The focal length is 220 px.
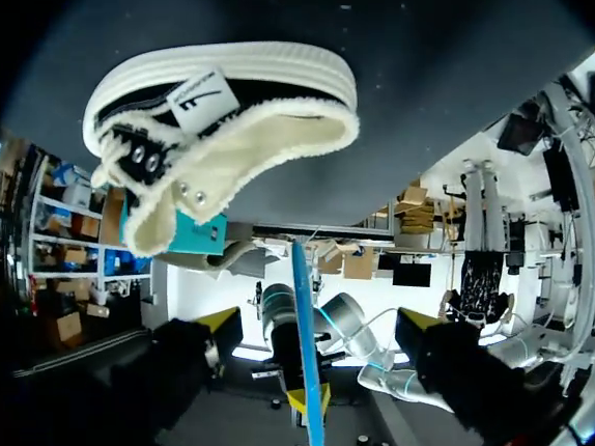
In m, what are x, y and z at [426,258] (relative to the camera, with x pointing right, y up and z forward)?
(1.959, -0.542, 2.870)

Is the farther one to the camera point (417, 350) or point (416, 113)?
point (416, 113)

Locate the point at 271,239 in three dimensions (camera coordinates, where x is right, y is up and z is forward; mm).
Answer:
(-192, -116, 1568)

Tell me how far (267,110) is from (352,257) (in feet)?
5.981

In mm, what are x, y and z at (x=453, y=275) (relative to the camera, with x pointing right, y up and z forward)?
(2257, -759, 2509)

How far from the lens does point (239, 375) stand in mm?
2912

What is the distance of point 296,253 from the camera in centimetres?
14.8

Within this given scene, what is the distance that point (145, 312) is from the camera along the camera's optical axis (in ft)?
10.972

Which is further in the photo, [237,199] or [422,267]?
[422,267]

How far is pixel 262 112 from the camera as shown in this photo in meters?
0.104

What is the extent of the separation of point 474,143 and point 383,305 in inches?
104.65

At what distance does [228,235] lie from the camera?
90.11 inches

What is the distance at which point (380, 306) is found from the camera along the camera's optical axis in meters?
3.013

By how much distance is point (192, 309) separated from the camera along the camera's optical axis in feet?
11.206

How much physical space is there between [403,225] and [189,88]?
9.984 feet

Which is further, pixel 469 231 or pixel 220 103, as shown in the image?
pixel 469 231

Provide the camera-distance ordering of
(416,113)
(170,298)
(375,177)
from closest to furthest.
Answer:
(416,113) < (375,177) < (170,298)

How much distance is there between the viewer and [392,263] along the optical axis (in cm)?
298.5

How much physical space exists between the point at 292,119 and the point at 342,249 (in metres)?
1.572

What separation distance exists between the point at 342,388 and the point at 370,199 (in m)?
3.601

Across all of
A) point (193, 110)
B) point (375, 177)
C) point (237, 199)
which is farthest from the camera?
point (237, 199)

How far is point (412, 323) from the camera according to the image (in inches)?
2.96

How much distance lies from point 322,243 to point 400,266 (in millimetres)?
1928
